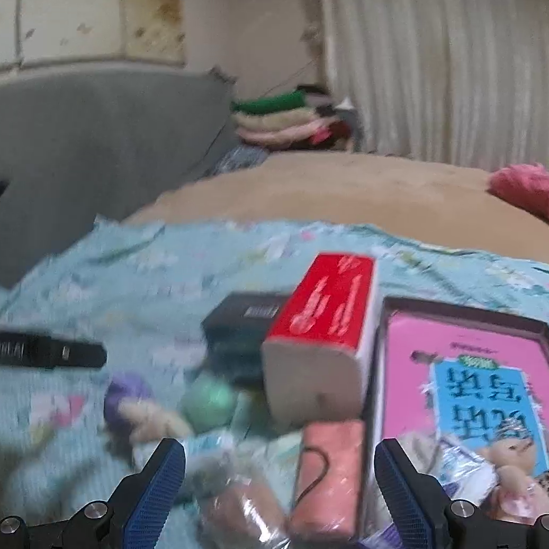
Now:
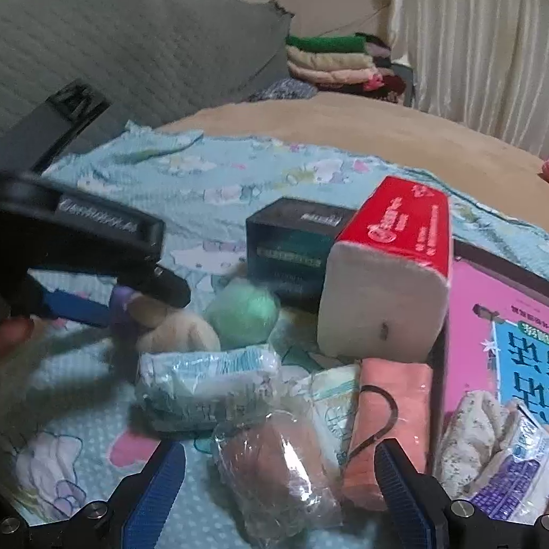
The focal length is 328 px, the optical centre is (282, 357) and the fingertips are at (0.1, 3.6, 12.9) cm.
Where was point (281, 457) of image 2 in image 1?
[240, 508]
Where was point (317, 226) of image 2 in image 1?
[256, 321]
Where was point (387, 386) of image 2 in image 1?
[324, 445]
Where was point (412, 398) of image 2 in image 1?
[345, 450]
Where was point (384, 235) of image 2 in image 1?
[303, 325]
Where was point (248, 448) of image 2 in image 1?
[218, 504]
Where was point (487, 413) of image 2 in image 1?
[417, 450]
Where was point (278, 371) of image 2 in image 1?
[235, 447]
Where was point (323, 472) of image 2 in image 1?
[276, 516]
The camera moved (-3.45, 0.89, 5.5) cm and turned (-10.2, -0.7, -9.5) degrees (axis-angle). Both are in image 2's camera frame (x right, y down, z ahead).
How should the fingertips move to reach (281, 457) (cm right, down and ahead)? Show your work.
Match in image 1: (240, 508)
Lens distortion: too large to triangulate
Estimated depth ≈ 13.8 cm
Right of the camera ≈ -0.1 cm
Down from the camera ≈ 4.4 cm
From the fingertips = (right, down, depth) − fingertips = (-0.1, 4.4, 13.8) − (0.1, 3.6, 12.9) = (-0.2, 0.8, 0.9) cm
Between the fingers? maybe
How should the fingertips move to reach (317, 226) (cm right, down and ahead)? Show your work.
Match in image 1: (256, 321)
Lens distortion: small
Corrected for the turn = (256, 321) rotated by (10.2, 0.7, 9.5) degrees = (271, 257)
Shift in x = 271 − 317 = -46 px
Pixels from centre = 271 − 282 = -11 px
Depth = (focal length × move right − pixels from centre × move ahead) ÷ shift = (328 × (-3.45) − (-11) × 5.5) ÷ (-46) = (-1131.6 − (-60.5)) ÷ (-46) = -1071.1 ÷ (-46) = 23.3 cm
Right of the camera ≈ 2.7 cm
Down from the camera ≈ -9.9 cm
From the fingertips = (right, down, depth) − fingertips = (2.7, -9.9, 23.3) − (0.1, 3.6, 12.9) = (2.6, -13.5, 10.4) cm
Between the fingers? no
